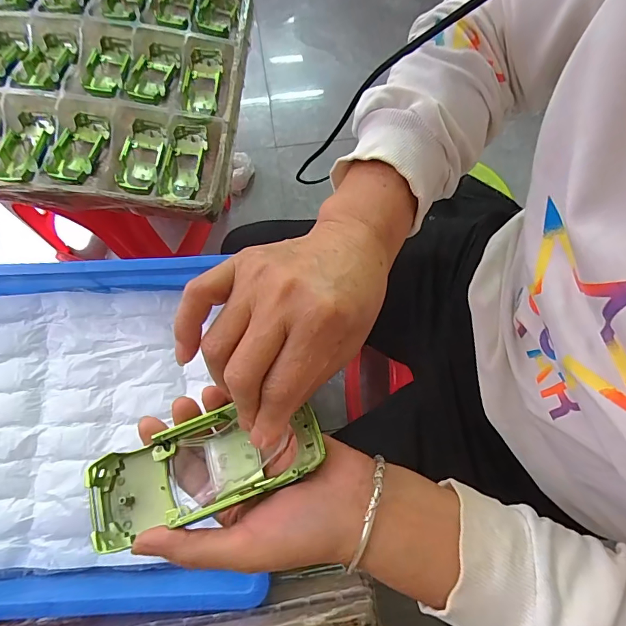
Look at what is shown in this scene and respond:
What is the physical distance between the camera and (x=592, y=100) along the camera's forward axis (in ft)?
0.65

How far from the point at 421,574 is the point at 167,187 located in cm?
58.0

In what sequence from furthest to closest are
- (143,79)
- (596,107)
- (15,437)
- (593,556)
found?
(143,79) → (15,437) → (593,556) → (596,107)

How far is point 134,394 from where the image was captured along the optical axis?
0.48 meters

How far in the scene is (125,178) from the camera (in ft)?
1.96

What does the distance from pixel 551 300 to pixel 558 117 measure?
106 mm

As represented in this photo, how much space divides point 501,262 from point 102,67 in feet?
2.29

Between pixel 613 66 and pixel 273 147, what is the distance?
1067 millimetres

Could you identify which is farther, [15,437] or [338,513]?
[15,437]

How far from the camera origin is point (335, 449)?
0.24 m

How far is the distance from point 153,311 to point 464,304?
0.38 metres

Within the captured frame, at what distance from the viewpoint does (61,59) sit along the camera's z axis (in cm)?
65.3

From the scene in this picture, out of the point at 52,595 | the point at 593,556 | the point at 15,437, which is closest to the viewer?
the point at 593,556

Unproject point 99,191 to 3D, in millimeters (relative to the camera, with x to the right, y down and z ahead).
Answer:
(-303, -173, 569)

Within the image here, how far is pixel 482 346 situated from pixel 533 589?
0.18 meters

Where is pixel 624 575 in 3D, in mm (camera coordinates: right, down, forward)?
(174, 146, 223)

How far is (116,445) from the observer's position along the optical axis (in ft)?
1.54

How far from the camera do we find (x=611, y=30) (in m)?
0.19

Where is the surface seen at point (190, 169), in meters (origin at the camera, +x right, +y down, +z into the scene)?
(-0.193, -0.225, 0.631)

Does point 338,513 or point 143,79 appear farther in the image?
point 143,79

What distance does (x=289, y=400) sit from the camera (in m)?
0.19

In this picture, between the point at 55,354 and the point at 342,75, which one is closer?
the point at 55,354

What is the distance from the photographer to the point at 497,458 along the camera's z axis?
1.348ft
